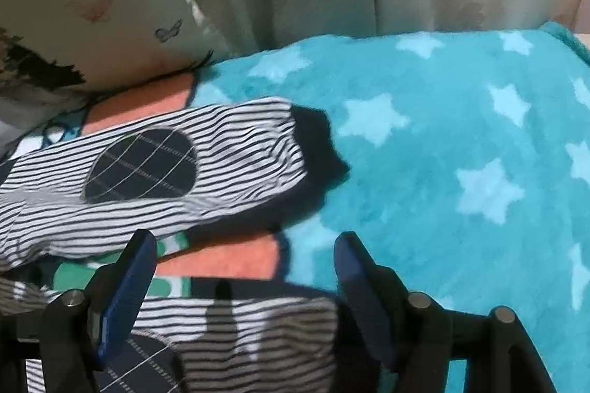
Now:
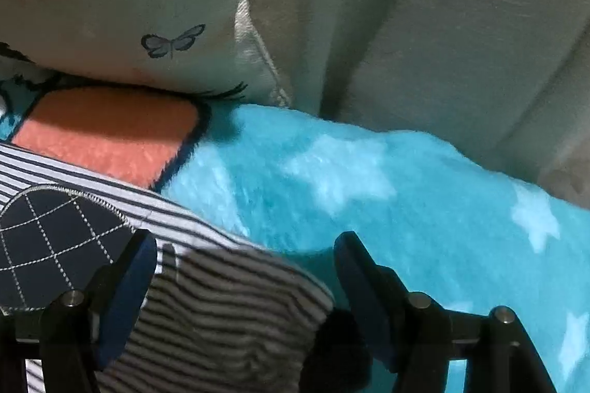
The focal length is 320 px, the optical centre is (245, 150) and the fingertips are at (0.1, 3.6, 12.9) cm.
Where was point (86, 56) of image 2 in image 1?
[124, 57]
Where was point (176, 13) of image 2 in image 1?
[168, 15]
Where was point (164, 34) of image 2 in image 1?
[165, 27]
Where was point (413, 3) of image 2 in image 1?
out of view
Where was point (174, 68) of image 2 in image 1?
[174, 48]
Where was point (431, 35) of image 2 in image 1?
out of view
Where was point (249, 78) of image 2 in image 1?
[213, 46]
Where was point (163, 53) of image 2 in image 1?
[167, 38]
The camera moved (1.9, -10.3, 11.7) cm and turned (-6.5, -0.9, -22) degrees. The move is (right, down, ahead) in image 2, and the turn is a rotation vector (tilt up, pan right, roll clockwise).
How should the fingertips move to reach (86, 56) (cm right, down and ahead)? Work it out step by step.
In image 1: (124, 57)
Lens distortion: too large to triangulate
Depth ≈ 14.4 cm
Right of the camera ≈ -8.1 cm
Down from the camera ≈ -4.8 cm
From the fingertips = (right, down, depth) − fingertips = (-8.1, -4.8, 14.4) − (0.1, 3.6, 12.9) = (-8.2, -8.4, 1.5) cm
Between the fingers? no
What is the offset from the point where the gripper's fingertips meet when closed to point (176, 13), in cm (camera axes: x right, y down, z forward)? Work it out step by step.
In image 1: (168, 15)
Lens distortion: too large to triangulate
Depth ≈ 11.8 cm
Right of the camera ≈ -2.8 cm
Down from the camera ≈ -5.5 cm
From the fingertips = (right, down, depth) − fingertips = (-2.8, -5.5, 11.8) − (0.1, 3.6, 12.9) = (-2.9, -9.1, -1.1) cm
Between the fingers? no
